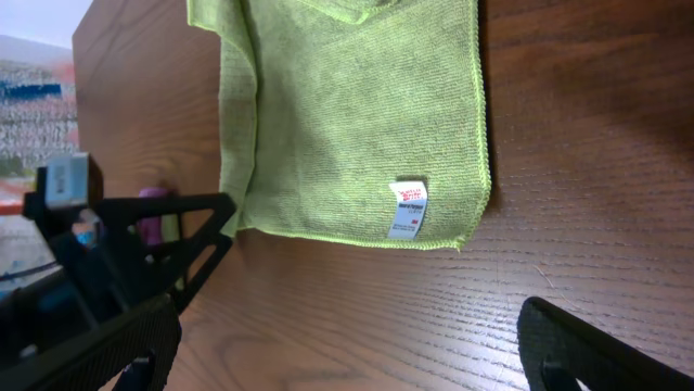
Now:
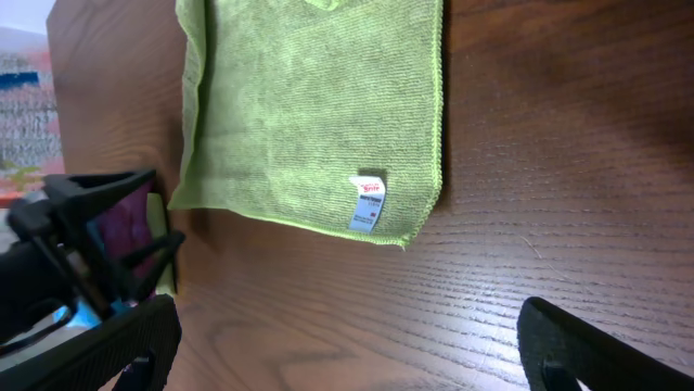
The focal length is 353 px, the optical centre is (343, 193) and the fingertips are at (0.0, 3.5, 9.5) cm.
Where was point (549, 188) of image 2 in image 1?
[561, 219]
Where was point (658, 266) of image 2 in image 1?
[670, 301]
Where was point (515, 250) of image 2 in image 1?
[527, 278]
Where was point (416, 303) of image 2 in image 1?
[428, 326]
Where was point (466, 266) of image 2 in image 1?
[478, 292]
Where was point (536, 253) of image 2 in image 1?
[548, 282]
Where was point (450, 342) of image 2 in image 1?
[461, 367]
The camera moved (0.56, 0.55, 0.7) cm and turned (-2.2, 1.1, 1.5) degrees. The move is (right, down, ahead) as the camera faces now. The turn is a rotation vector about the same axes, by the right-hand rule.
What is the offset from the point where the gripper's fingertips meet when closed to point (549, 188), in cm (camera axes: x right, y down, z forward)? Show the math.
Match in image 1: (561, 219)
Lens distortion: small
With the camera's turn undone = (561, 219) rotated by (2.2, -1.1, -1.5) degrees = (552, 200)
Parallax in y = 200 - 188 = 12 px
Pixels from centre = 200 - 193 = 7 px
Depth = (focal length * move down - pixels from centre * move ahead) / parallax = (353 * 0.55 - 7 * 0.7) / 12 = (194.15 - 4.9) / 12 = 189.25 / 12 = 15.8 cm
Right of the camera = (x - centre x) * depth / focal length = (549 - 343) * 15.8 / 353 = 9.2 cm
Down from the camera = (y - centre y) * depth / focal length = (188 - 193) * 15.8 / 353 = -0.2 cm
From the fingertips = (right, down, depth) - fingertips = (9.2, -0.2, 15.8) - (0.0, 3.5, 9.5) = (9.2, -3.7, 6.3) cm
Between the fingers? no
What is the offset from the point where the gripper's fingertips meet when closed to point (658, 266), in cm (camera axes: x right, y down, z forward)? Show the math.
Match in image 1: (670, 301)
Lens distortion: small
With the camera's turn undone = (670, 301) rotated by (2.2, -1.1, -1.5) degrees = (657, 276)
Parallax in y = 276 - 266 = 10 px
Pixels from centre = 276 - 193 = 83 px
Depth = (focal length * move down - pixels from centre * move ahead) / parallax = (353 * 0.55 - 83 * 0.7) / 10 = (194.15 - 58.1) / 10 = 136.05 / 10 = 13.6 cm
Right of the camera ~ 12.3 cm
Down from the camera ~ 2.8 cm
From the fingertips = (right, down, depth) - fingertips = (12.3, 2.8, 13.6) - (0.0, 3.5, 9.5) = (12.3, -0.7, 4.1) cm
Between the fingers? no
